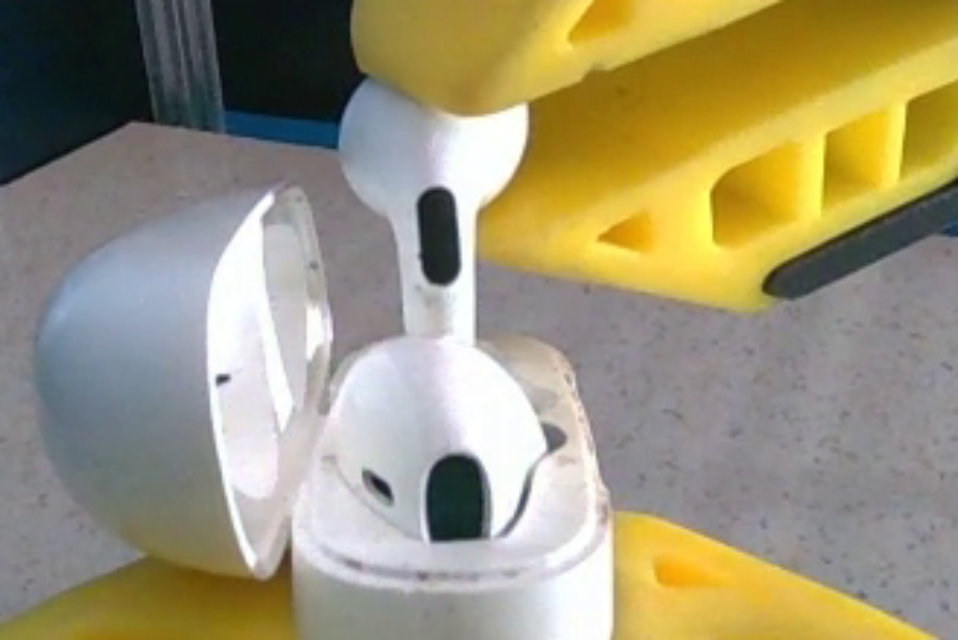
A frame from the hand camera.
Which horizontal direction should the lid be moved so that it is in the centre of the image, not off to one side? Right
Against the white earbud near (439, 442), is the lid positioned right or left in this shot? Left
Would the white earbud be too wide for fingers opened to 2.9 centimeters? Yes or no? No
